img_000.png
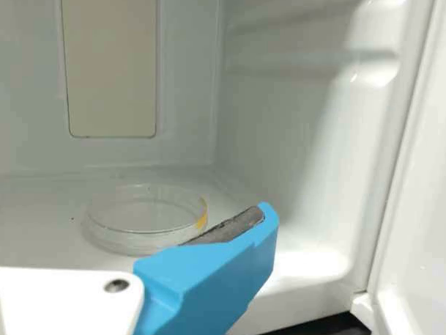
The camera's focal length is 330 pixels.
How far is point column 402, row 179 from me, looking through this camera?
The depth of point column 402, row 179 is 20.9 cm.
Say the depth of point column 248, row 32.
The distance between the lens and point column 248, row 32 is 36.2 cm.
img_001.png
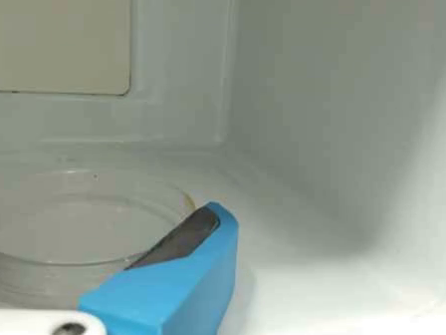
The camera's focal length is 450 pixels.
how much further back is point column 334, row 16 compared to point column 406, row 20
Along the optical axis, point column 334, row 16 is offset behind point column 406, row 20 by 4.1 cm.
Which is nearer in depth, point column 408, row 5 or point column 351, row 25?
Of point column 408, row 5 and point column 351, row 25, the one in front from the camera's view is point column 408, row 5.
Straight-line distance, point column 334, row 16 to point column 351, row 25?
Taking depth into account, point column 334, row 16 and point column 351, row 25 are 1.5 cm apart.
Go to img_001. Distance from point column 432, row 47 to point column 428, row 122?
The Euclidean distance from point column 428, row 122 to point column 432, row 47 measures 2.9 cm.
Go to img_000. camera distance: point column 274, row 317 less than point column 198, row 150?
Yes.
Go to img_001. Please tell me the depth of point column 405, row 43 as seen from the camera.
The z-distance from the camera to point column 405, row 43 is 19.2 cm.
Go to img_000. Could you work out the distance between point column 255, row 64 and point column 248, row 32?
Point column 255, row 64 and point column 248, row 32 are 3.9 cm apart.
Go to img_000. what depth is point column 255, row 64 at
Point column 255, row 64 is at a depth of 35.2 cm.
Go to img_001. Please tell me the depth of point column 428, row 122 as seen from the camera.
Seen from the camera, point column 428, row 122 lies at a depth of 18.2 cm.
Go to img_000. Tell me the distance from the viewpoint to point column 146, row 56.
Relative to the camera, point column 146, row 56 sits at a depth of 39.7 cm.
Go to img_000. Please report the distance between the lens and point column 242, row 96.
Looking through the camera, point column 242, row 96 is about 38.2 cm away.
